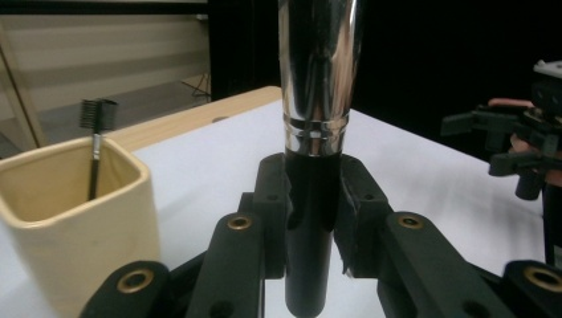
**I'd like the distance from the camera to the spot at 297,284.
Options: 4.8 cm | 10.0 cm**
10.0 cm

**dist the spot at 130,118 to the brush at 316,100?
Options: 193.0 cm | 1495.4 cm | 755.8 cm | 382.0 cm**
193.0 cm

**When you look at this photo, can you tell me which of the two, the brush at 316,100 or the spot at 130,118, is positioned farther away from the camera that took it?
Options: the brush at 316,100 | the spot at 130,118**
the spot at 130,118

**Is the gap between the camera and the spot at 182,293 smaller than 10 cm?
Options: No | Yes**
Yes

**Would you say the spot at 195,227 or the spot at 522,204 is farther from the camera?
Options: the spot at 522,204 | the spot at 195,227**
the spot at 522,204

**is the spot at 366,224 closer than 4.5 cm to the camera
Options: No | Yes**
No

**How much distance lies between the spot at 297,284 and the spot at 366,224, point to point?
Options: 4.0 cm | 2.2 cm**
4.0 cm

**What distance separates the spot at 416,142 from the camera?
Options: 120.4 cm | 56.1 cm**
56.1 cm

